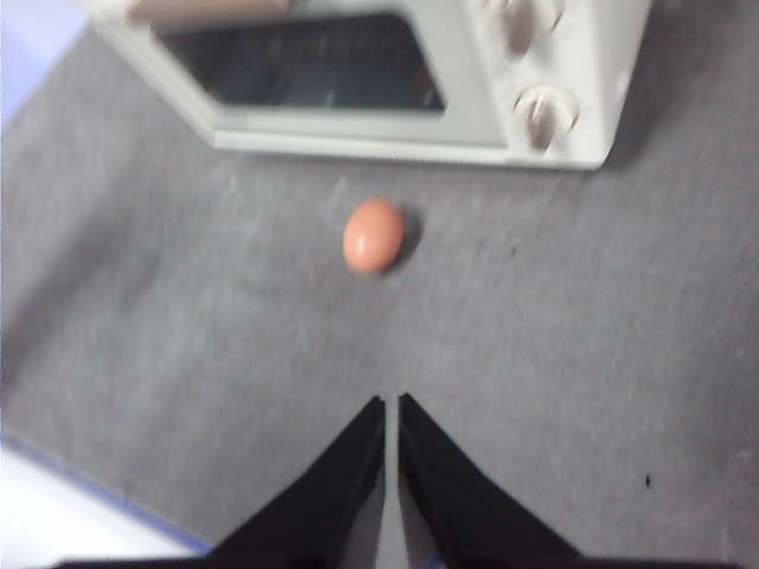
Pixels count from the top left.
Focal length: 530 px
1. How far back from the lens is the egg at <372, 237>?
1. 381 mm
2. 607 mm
1
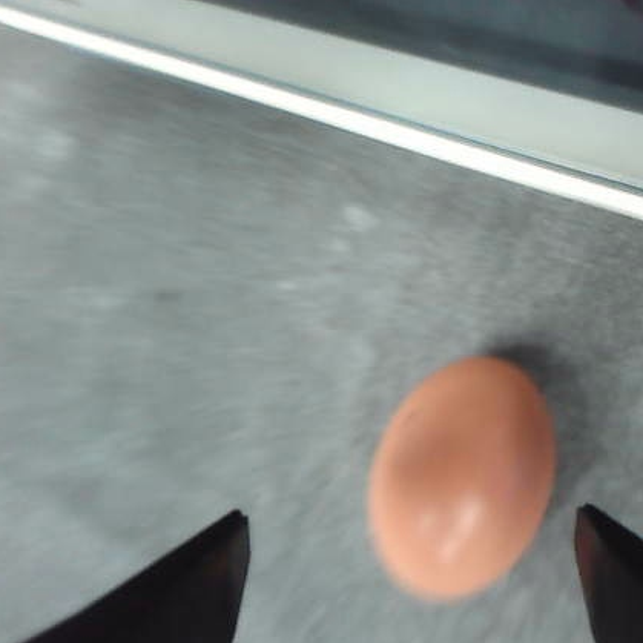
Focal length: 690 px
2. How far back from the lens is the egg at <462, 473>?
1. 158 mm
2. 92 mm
1
